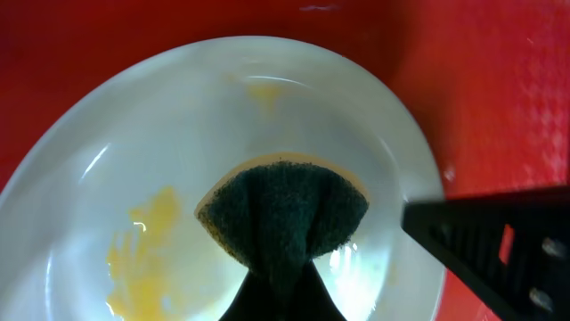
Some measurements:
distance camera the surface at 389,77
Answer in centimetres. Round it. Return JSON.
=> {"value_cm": 16}
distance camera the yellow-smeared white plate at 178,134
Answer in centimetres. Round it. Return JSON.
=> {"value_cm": 12}
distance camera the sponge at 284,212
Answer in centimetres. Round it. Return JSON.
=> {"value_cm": 8}
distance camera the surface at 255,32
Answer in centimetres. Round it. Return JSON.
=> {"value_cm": 13}
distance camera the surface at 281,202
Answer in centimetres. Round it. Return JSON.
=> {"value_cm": 9}
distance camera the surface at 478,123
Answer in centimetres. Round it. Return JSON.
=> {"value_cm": 19}
